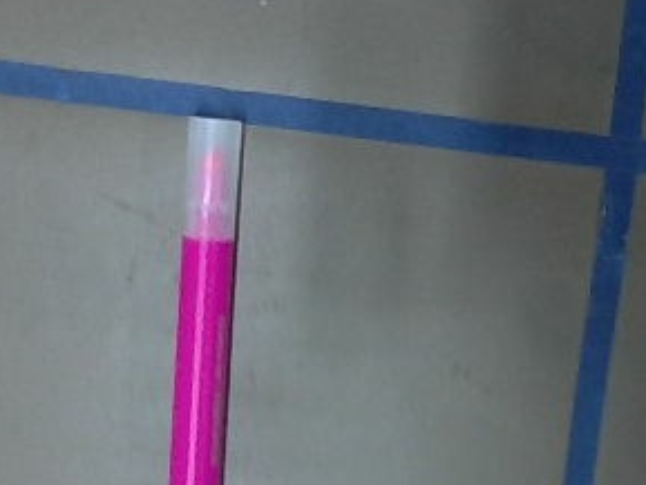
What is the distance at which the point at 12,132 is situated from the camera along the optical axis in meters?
0.325

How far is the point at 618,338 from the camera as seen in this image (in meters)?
0.322

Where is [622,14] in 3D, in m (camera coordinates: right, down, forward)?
(0.090, -0.069, 0.309)

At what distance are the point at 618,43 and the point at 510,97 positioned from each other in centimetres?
3.6

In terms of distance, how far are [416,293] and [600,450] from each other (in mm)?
79

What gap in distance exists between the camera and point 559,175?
1.037 ft

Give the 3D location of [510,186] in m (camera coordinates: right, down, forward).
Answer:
(0.058, -0.017, 0.318)

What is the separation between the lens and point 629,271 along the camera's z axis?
0.319 metres

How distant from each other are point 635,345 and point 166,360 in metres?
0.149

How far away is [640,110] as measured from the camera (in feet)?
1.024

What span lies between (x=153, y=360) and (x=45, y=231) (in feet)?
0.167

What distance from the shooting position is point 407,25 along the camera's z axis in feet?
1.028

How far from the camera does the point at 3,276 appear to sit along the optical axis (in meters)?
0.331

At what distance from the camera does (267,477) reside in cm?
33.4

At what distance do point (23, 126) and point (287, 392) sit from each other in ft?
0.370

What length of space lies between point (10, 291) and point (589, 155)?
0.183 metres

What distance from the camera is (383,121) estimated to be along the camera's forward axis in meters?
0.317

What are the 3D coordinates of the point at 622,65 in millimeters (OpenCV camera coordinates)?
(91, -54, 311)
